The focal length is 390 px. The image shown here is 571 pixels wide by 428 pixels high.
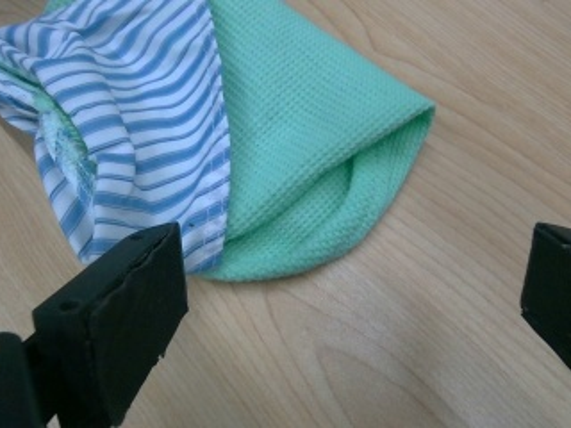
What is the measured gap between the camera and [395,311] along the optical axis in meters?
0.137

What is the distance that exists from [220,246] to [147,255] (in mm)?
55

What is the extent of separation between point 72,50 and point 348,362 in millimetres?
150

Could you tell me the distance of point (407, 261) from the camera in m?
0.144

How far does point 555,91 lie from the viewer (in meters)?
0.173

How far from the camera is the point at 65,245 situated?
0.154 metres

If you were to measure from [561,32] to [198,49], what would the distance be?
182 mm

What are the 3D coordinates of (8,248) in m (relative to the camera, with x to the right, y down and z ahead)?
(-0.103, 0.013, 0.154)

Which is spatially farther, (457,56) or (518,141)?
(457,56)

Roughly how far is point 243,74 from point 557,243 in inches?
4.98

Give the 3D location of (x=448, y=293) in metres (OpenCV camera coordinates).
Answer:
(0.060, 0.029, 0.138)

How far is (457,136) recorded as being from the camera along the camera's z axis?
6.51 inches

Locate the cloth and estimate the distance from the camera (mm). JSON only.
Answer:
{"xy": [300, 125], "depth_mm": 149}

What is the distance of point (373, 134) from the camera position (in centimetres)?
14.5

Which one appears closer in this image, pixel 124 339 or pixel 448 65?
pixel 124 339

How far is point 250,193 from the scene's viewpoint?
0.142m

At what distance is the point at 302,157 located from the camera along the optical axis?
144 mm
